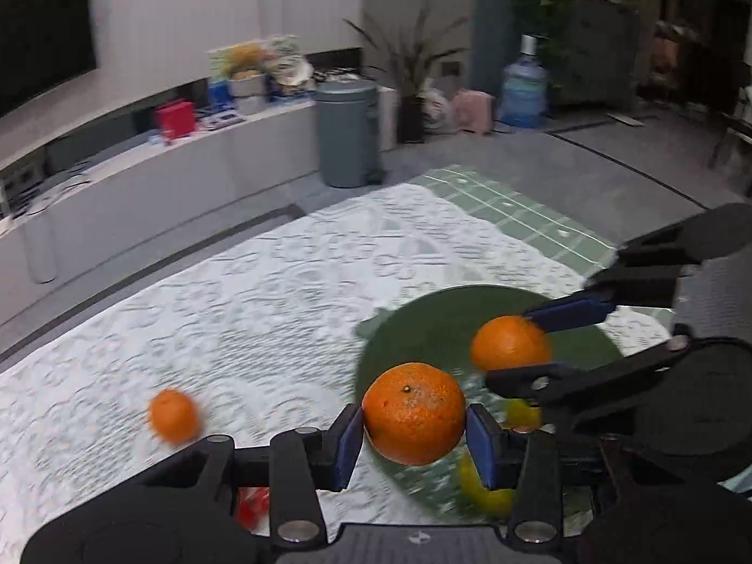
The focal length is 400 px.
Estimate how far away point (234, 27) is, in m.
1.18
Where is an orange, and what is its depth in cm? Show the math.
Pixel: (414, 404)
Endpoints: (413, 362), (413, 465)
Size in pixels = 465 - 362 = 103 px
Physical size ≈ 4.0 cm
Depth = focal length × physical size / size in pixels = 400 × 4.0 / 103 = 15.5 cm
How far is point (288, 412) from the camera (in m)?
0.32
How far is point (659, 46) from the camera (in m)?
3.21
